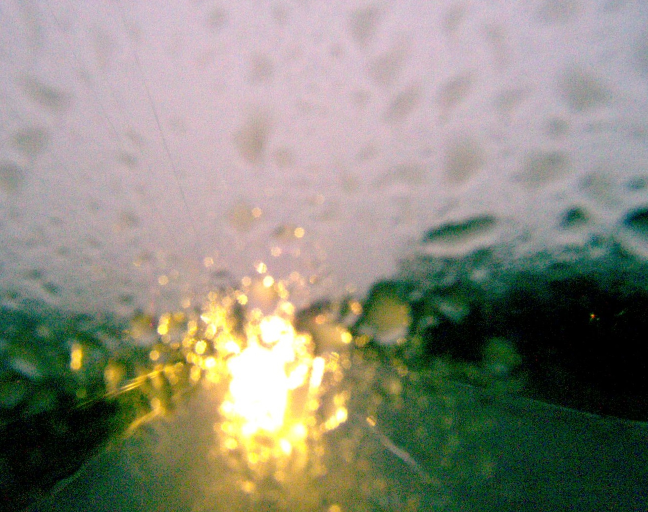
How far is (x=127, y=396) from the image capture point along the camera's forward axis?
9062mm

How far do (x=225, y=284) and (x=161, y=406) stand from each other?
219 ft

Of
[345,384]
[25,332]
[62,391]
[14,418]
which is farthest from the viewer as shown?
[345,384]

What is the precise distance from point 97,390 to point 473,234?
3127 centimetres

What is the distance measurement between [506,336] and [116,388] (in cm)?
1686

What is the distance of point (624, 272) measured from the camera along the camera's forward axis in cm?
1539

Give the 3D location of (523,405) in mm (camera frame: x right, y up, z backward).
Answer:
(4179, -3200, -9840)

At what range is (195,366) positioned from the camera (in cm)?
2161

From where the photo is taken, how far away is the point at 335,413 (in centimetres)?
880

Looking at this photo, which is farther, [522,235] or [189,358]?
[522,235]

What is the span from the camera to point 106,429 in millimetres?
7139

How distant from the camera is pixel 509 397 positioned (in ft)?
35.3

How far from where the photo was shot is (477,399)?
420 inches

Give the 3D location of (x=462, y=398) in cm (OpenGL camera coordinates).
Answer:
(319, -336, -1068)

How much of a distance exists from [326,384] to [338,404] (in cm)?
369

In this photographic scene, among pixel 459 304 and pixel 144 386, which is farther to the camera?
pixel 459 304

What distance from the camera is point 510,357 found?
19.5 meters

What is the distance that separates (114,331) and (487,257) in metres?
26.6

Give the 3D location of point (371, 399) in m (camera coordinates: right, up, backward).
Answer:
(1.11, -3.44, -10.61)

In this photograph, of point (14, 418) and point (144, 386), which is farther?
point (144, 386)

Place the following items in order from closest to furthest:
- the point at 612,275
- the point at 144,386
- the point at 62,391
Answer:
the point at 62,391 < the point at 144,386 < the point at 612,275

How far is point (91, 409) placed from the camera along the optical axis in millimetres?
7087

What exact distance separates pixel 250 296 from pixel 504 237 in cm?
5236
